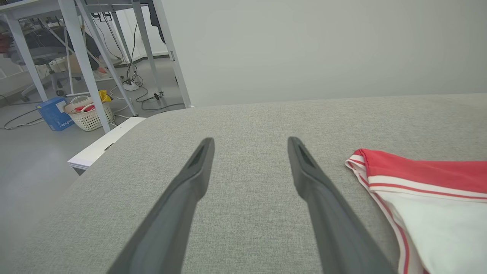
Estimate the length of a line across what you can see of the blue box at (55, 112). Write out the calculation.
Actual size ~ 21.8 cm
Edges: (49, 99), (63, 129)
Size in the image = sqrt((63 - 49)**2 + (129 - 99)**2) = 33 px
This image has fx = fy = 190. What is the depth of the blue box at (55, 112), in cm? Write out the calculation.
Depth = focal length * actual size / size in the image = 190 * 21.8 / 33 = 125.5 cm
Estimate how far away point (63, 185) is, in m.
0.845
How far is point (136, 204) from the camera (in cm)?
24.0
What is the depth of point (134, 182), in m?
0.274
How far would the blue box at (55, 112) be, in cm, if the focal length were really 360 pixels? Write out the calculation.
Depth = focal length * actual size / size in the image = 360 * 21.8 / 33 = 237.8 cm
